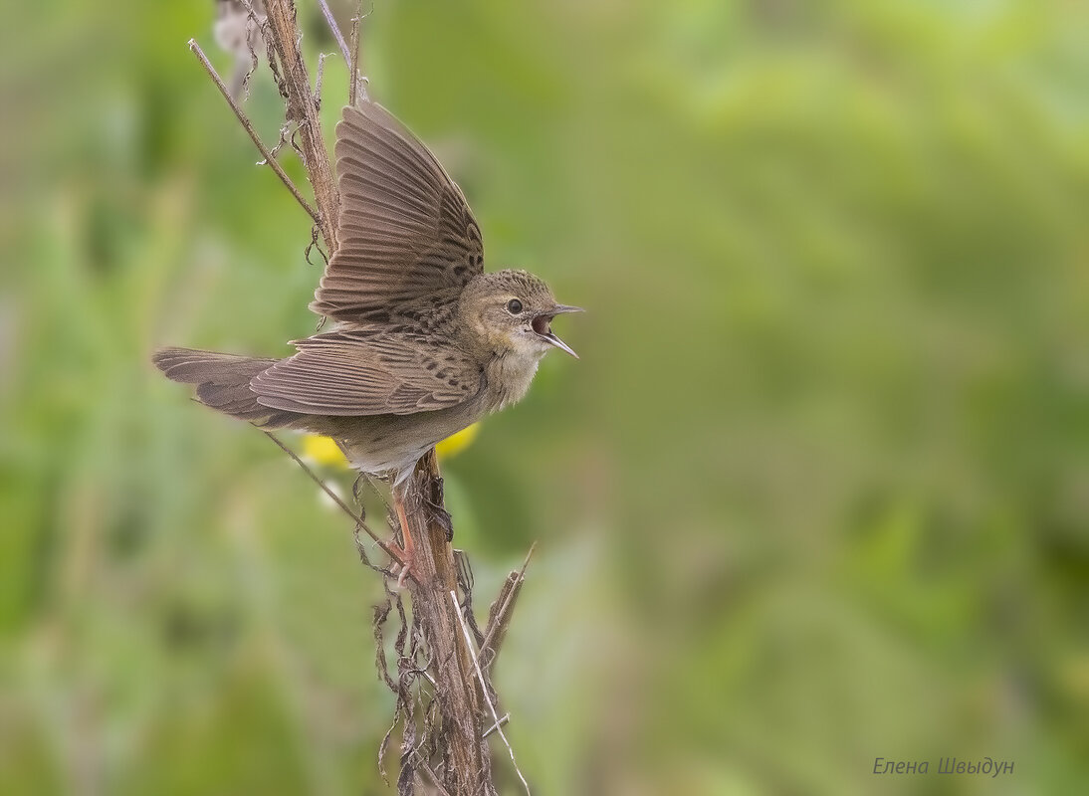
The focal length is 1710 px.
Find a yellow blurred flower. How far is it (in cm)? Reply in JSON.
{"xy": [337, 460], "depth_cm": 48.7}
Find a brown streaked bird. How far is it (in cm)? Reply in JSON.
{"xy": [392, 320], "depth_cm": 46.0}
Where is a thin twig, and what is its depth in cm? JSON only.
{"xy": [251, 130], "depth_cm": 39.5}
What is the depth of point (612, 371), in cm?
62.2
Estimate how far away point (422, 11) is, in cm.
64.0
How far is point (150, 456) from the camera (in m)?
0.610
